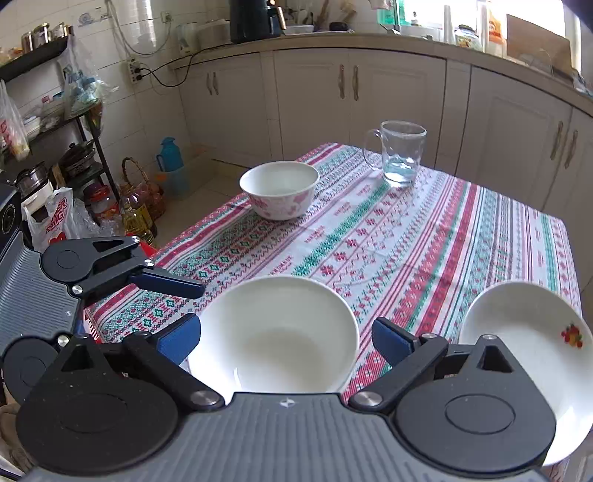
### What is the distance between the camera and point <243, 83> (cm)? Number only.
121.6

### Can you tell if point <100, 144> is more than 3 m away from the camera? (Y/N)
N

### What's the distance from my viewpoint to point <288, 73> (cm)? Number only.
104.5

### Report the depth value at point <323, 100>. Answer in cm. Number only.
103.5

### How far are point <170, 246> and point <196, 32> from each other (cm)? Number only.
165.5

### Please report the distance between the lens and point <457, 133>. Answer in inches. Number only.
30.2

